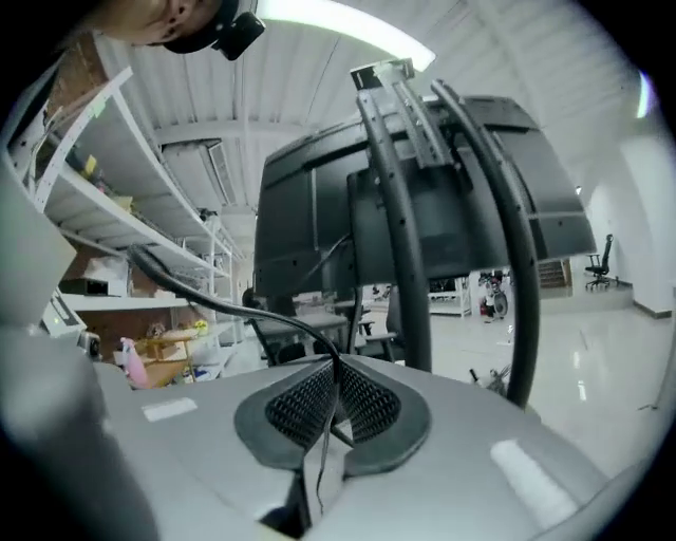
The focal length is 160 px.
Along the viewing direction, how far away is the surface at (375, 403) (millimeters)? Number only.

69

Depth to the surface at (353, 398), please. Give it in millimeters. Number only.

84

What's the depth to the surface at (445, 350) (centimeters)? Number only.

183.9

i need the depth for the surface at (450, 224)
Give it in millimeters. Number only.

298

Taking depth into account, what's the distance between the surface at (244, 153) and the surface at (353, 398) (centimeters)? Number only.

261.1

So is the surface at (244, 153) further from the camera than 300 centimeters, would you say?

No

